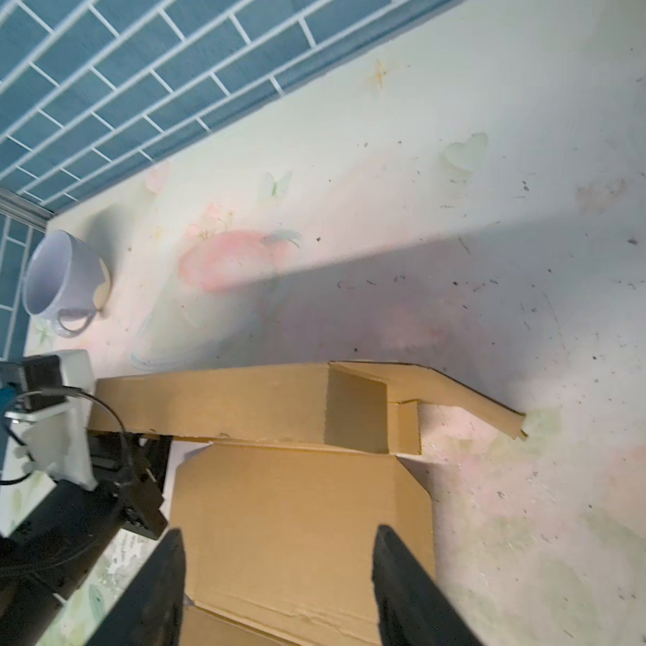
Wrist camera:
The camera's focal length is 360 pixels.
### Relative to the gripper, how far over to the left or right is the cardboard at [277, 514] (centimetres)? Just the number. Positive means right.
0.6

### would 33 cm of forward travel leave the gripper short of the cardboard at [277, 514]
Nope.

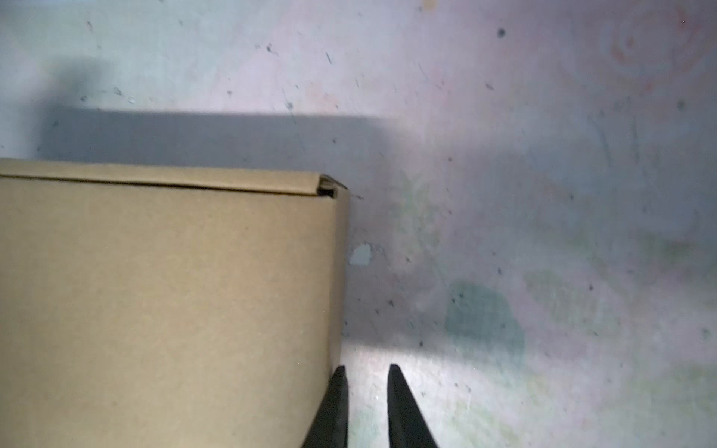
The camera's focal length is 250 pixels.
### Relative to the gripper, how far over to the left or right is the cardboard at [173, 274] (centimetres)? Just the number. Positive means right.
-7.0

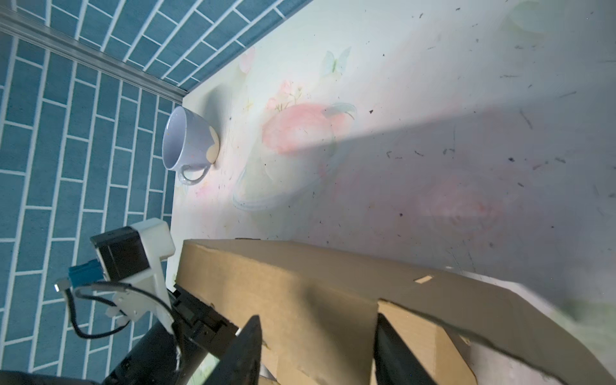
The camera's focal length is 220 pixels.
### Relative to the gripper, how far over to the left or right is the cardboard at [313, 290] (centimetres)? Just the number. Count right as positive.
0.1

